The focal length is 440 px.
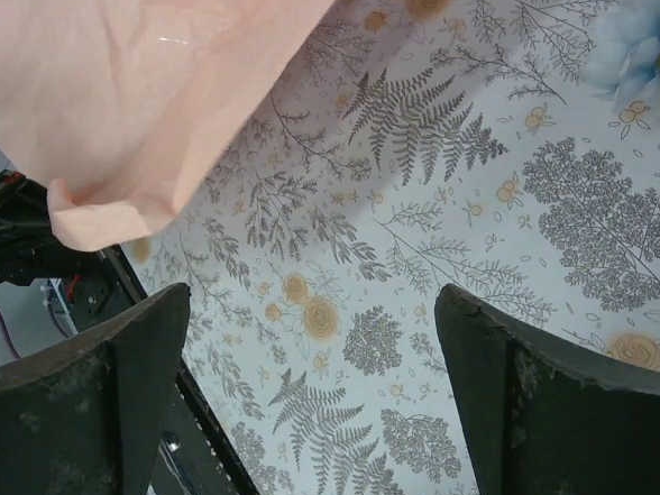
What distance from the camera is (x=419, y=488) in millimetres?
368

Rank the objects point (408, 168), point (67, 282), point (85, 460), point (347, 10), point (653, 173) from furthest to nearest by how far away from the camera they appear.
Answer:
point (67, 282) → point (347, 10) → point (408, 168) → point (653, 173) → point (85, 460)

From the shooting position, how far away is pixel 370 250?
404 mm

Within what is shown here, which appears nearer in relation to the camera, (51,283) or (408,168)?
(408,168)

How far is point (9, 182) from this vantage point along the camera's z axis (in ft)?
1.418

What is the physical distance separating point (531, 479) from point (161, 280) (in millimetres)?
529

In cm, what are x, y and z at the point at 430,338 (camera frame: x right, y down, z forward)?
(8.4, 7.6, 37.1)

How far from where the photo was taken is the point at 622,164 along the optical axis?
31.0 cm

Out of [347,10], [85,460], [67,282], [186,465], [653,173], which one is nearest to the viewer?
[85,460]

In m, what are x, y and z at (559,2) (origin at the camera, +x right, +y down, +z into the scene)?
(0.176, -0.188, 0.337)

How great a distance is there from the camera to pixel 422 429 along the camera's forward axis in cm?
37.0

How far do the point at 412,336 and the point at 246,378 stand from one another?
196 millimetres

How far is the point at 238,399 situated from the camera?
47.4cm

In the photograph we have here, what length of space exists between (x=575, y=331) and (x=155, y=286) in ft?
1.525

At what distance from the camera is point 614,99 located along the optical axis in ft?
1.030

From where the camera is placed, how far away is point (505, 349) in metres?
0.097

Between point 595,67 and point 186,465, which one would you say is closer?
point 595,67

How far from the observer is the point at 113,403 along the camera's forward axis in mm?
92

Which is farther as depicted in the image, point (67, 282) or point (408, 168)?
point (67, 282)

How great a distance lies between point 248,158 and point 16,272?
0.332 metres

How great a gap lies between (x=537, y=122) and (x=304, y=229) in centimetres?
22.6

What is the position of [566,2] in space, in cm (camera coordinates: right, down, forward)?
(18.0, -18.6, 33.5)

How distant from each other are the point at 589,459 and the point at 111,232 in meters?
0.377
